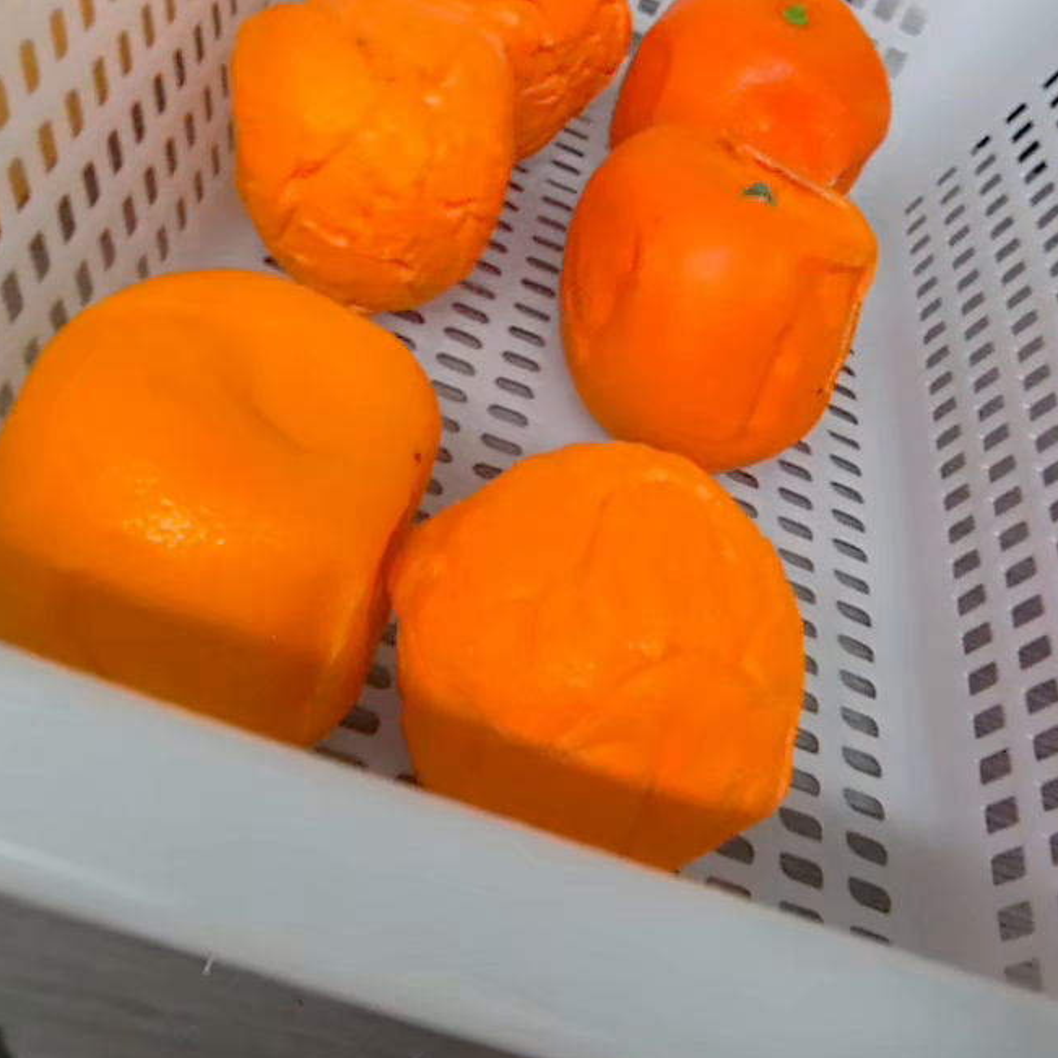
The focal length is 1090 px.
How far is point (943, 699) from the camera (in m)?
0.253
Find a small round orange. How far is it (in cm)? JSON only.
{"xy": [372, 91], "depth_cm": 23.4}
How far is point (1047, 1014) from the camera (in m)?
0.108
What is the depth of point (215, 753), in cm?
9.3
